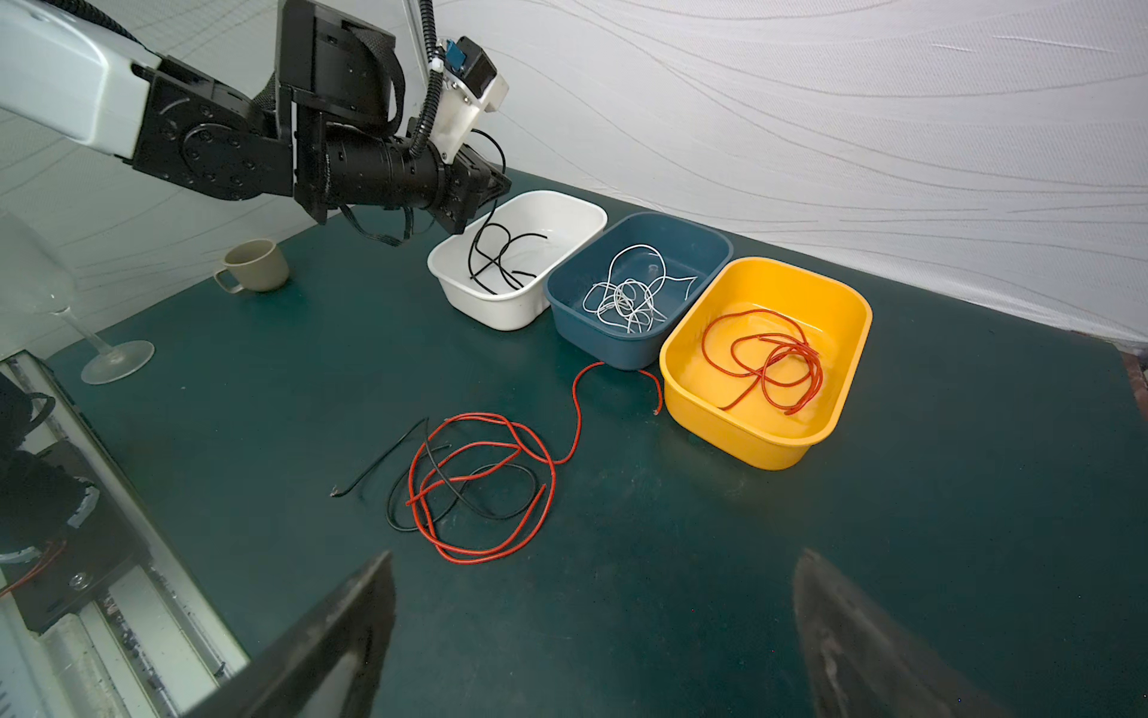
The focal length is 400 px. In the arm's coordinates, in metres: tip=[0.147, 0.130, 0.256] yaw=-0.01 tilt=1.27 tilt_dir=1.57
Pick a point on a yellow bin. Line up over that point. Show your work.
Yellow bin: pixel (767, 437)
Going straight down, the gripper lands at: (598, 713)
Offset right in the picture ≈ 0.142 m
Offset up in the picture ≈ 0.154 m
Picture right, in the arm's axes = (cos(yaw), sin(yaw)) = (cos(-0.01), sin(-0.01)) = (1.000, -0.010)
Picture up, in the arm's axes = (-sin(yaw), cos(yaw)) = (0.010, 1.000)
Move = offset right · picture right + offset up · picture up = 0.142 · (1.000, -0.010) + 0.154 · (0.010, 1.000) = (0.144, 0.153) m
New position = tip + move = (0.147, 0.130) + (0.144, 0.153) = (0.291, 0.283) m
Length of the move = √(0.144² + 0.153²) = 0.210 m
Lined up before moving (within 0.02 m)? 0.210 ≥ 0.02, so no
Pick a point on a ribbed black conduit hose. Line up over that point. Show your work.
Ribbed black conduit hose: pixel (428, 113)
Going straight down, the gripper lands at: (598, 713)
Offset right in the picture ≈ -0.140 m
Offset up in the picture ≈ 0.353 m
Picture right, in the arm's axes = (cos(yaw), sin(yaw)) = (cos(-0.01), sin(-0.01)) = (1.000, -0.010)
Picture up, in the arm's axes = (-sin(yaw), cos(yaw)) = (0.010, 1.000)
Move = offset right · picture right + offset up · picture up = -0.140 · (1.000, -0.010) + 0.353 · (0.010, 1.000) = (-0.136, 0.354) m
New position = tip + move = (0.147, 0.130) + (-0.136, 0.354) = (0.011, 0.484) m
Length of the move = √((-0.136)² + 0.354²) = 0.379 m
Lined up before moving (within 0.02 m)? 0.379 ≥ 0.02, so no
